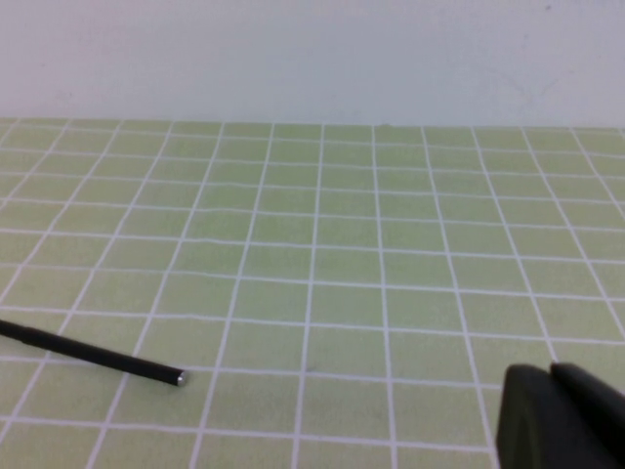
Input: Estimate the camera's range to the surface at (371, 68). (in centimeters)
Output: Somewhere near 51.8 centimeters.
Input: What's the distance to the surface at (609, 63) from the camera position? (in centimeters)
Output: The surface at (609, 63) sits about 51.1 centimeters away.
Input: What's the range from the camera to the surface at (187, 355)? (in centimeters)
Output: About 32.4 centimeters from the camera.
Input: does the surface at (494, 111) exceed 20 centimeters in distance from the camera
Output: yep
